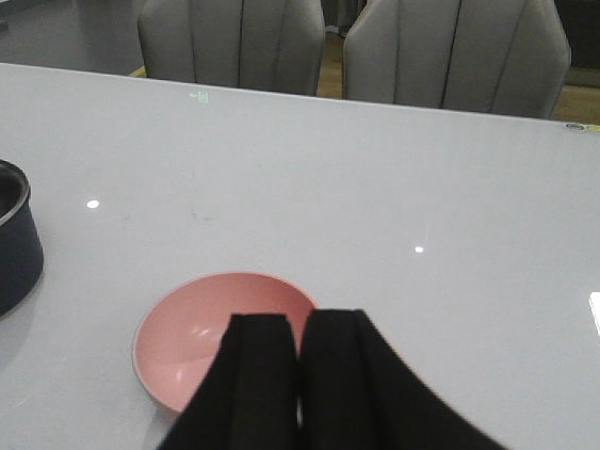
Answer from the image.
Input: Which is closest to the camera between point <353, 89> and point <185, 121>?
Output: That's point <185, 121>.
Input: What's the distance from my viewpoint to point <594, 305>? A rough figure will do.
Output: 48 centimetres, roughly.
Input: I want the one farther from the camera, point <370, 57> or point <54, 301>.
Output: Looks like point <370, 57>.
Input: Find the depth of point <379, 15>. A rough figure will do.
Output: Somewhere near 112 centimetres.
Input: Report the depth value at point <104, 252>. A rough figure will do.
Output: I'd say 54 centimetres.
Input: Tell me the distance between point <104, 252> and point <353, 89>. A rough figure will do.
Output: Close to 75 centimetres.
